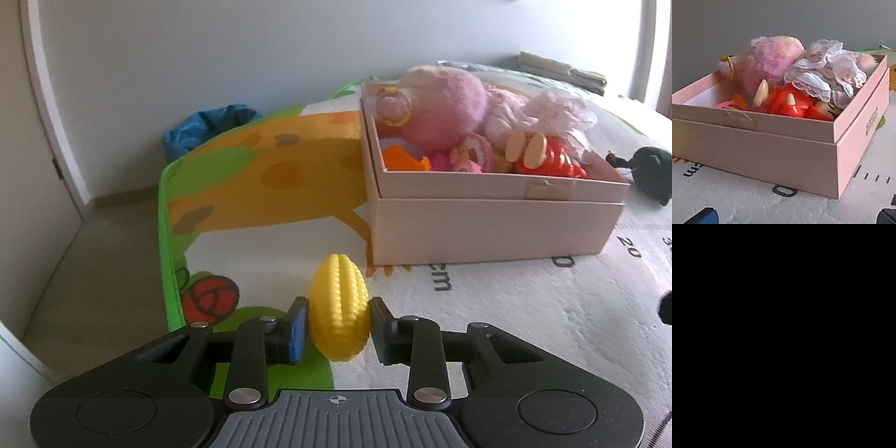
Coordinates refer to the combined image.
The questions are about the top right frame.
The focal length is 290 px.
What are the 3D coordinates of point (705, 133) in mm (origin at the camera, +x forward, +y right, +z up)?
(269, -74, -20)

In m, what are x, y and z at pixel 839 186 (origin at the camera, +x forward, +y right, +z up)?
(0.219, 0.043, -0.058)

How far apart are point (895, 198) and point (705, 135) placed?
18.0 cm

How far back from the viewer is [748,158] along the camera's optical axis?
25.4cm

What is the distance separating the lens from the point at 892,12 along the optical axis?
104.4 cm

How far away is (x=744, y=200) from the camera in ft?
0.778

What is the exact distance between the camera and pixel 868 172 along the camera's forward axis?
0.817 feet

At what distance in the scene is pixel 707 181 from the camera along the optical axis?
26.8 cm

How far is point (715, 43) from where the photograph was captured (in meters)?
1.387

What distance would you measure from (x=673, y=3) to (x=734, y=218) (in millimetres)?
1430

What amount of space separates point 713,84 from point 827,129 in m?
0.202

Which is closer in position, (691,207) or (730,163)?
(691,207)

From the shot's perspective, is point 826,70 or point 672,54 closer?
point 826,70

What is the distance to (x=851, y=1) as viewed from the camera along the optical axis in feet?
3.559

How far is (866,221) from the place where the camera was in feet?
0.642

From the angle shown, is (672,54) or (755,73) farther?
(672,54)

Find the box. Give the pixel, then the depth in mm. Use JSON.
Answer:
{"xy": [776, 149], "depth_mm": 232}

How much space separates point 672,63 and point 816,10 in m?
0.856
